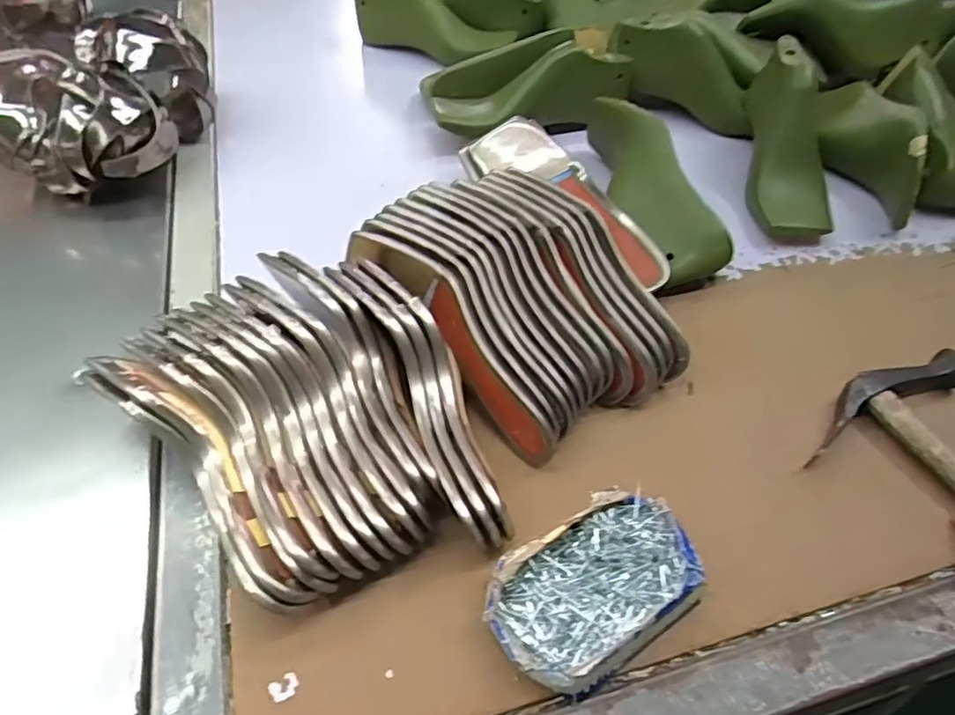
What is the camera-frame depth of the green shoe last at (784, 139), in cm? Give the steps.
Edges: (780, 37), (799, 244)
True size parallel to the image plane ≈ 21.6 cm
Apparent size = √((799 - 780)² + (244 - 37)²) = 208 px
Focal length ≈ 620 px
Depth = focal length × true size / apparent size = 620 × 21.6 / 208 = 64.4 cm
